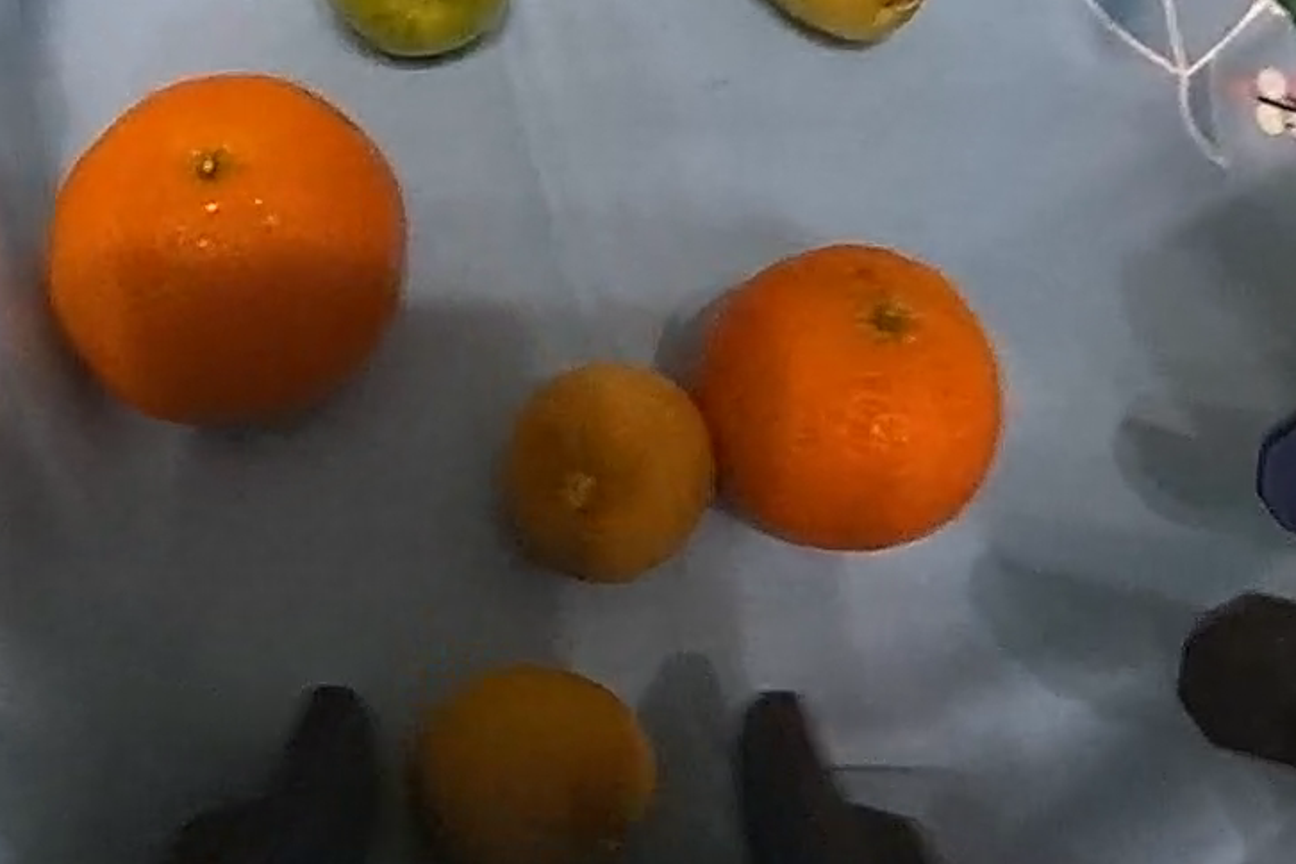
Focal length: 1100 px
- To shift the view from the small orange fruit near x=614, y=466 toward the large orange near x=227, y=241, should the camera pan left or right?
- Left.
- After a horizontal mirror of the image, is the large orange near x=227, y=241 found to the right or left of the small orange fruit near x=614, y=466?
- Right.
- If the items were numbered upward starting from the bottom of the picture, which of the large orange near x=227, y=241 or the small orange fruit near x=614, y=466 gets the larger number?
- The large orange.
